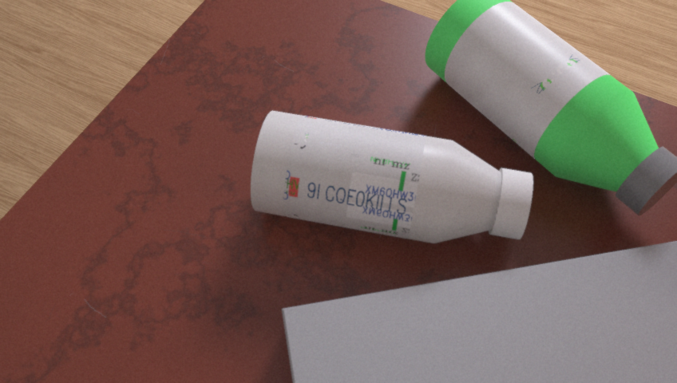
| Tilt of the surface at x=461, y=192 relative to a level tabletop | 38° |
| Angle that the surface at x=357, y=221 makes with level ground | 90° |
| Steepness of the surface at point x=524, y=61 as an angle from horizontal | 26° |
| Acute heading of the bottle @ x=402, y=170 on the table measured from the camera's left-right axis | 12° |
